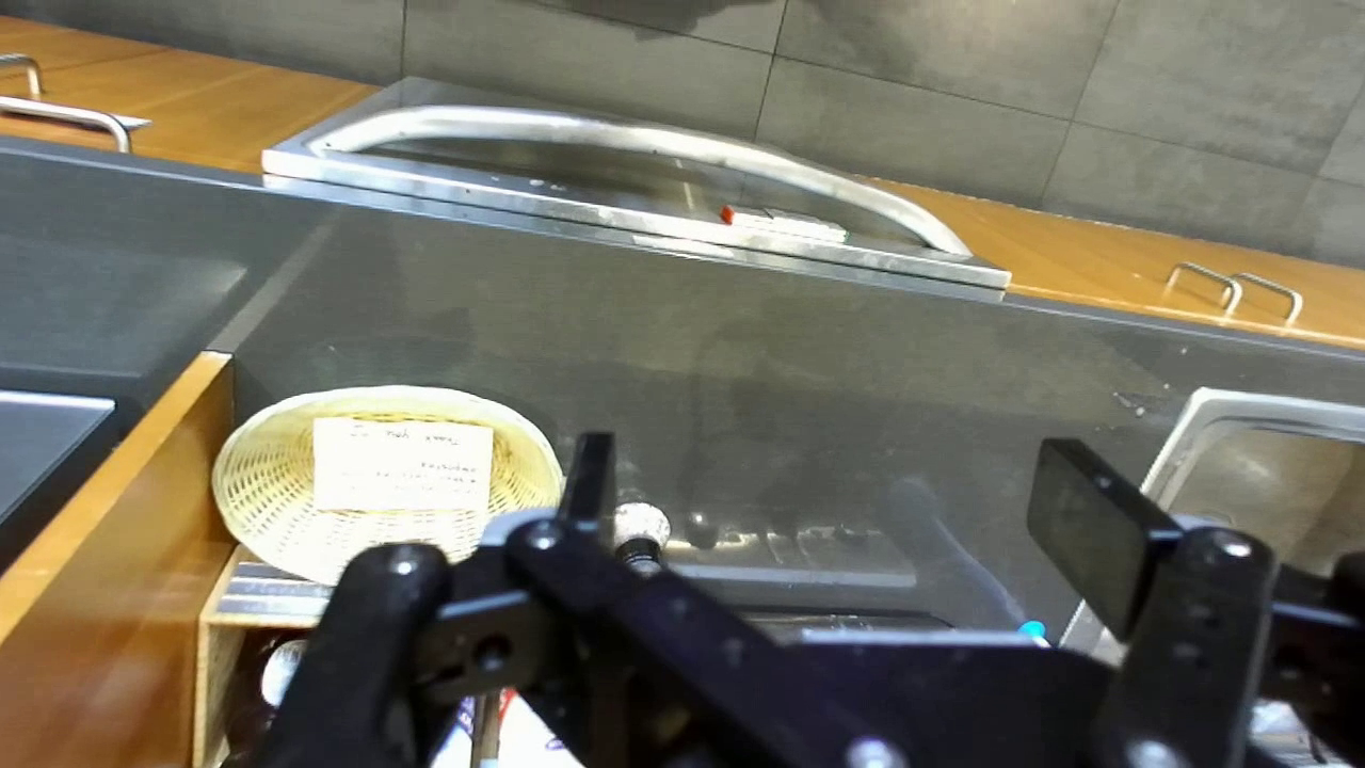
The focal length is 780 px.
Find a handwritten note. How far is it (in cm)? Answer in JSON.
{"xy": [390, 465], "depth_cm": 58.1}
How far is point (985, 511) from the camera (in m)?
0.73
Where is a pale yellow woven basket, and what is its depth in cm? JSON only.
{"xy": [301, 537], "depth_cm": 57.2}
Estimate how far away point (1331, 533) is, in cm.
82.3
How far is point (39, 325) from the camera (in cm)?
51.8
